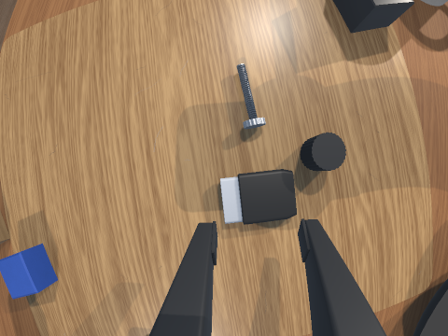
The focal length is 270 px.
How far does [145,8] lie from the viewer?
0.181 m

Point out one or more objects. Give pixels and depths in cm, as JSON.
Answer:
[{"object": "block", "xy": [27, 272], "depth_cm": 14.5}, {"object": "cap", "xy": [323, 152], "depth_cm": 15.5}, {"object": "plug", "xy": [258, 197], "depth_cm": 16.7}, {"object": "bolt", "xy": [248, 100], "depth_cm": 17.1}]

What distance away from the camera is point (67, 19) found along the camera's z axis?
0.590ft

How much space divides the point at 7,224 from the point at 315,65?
0.277m

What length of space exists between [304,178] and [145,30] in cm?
15.6

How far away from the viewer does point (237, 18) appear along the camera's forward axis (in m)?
0.181

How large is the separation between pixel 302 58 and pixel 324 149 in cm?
7.3

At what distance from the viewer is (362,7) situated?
15.3 cm

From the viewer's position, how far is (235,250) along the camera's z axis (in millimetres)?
177

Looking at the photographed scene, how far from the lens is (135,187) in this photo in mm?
178

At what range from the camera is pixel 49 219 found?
6.94 inches

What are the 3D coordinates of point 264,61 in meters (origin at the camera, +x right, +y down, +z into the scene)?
(0.028, -0.075, 0.180)

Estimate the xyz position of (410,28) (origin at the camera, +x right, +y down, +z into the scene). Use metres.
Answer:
(0.168, -0.126, 0.184)

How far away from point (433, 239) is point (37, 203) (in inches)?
12.76

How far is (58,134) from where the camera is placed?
0.178 m
